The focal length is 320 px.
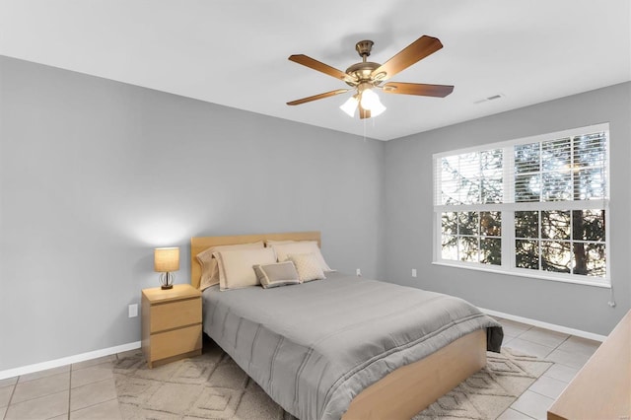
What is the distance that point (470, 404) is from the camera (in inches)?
85.2

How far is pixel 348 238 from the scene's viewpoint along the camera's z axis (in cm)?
496

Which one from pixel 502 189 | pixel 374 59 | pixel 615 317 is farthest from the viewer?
pixel 502 189

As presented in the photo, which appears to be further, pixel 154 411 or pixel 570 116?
pixel 570 116

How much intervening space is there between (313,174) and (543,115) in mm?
2865

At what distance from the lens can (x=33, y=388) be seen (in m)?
2.38

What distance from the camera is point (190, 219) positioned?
345 cm

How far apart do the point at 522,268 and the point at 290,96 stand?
345 cm

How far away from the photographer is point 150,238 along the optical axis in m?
3.21

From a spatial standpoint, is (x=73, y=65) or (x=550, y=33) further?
(x=73, y=65)

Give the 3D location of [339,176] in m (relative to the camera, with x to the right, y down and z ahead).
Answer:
(0.37, -0.51, 4.87)

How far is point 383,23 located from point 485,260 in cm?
341

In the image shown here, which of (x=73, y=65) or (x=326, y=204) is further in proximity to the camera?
(x=326, y=204)

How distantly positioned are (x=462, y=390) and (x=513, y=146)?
118 inches

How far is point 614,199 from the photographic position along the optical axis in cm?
320

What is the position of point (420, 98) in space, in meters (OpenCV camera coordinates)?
(1.15, -1.23, 3.49)

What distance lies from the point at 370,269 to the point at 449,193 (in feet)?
5.57

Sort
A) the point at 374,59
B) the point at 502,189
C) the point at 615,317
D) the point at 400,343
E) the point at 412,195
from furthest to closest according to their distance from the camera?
the point at 412,195 → the point at 502,189 → the point at 615,317 → the point at 374,59 → the point at 400,343

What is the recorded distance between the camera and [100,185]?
2951 mm

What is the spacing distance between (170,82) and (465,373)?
3.63 meters

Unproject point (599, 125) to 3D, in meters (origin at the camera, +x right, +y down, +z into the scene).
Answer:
(2.94, -0.87, 3.29)

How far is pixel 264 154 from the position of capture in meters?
4.06

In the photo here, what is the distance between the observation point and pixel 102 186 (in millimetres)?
2959
